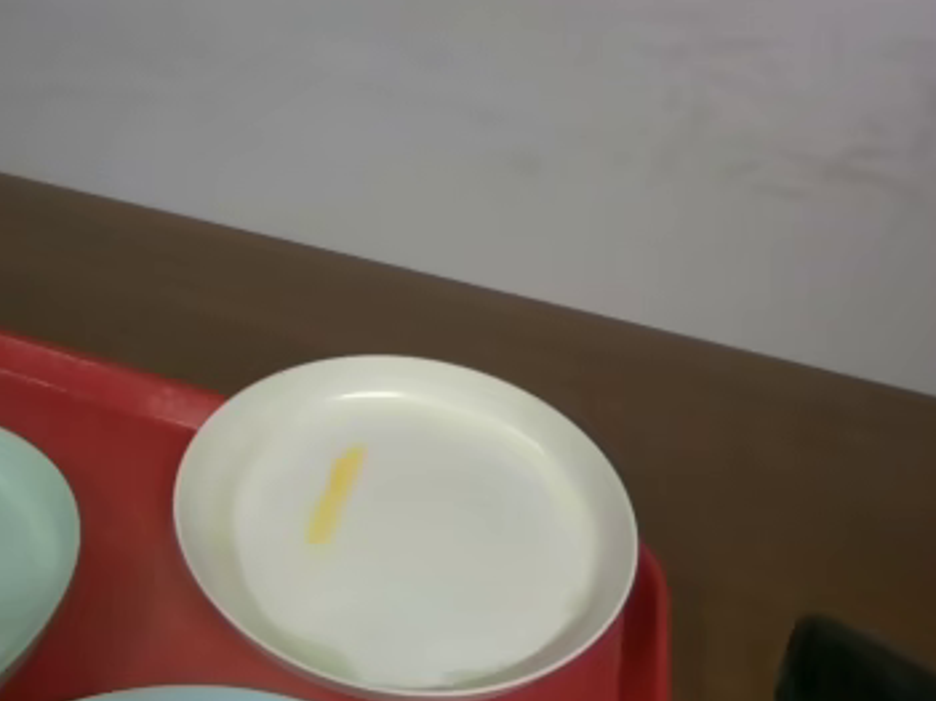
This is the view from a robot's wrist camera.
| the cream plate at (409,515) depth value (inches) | 14.8 |
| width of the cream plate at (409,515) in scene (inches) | 7.3 |
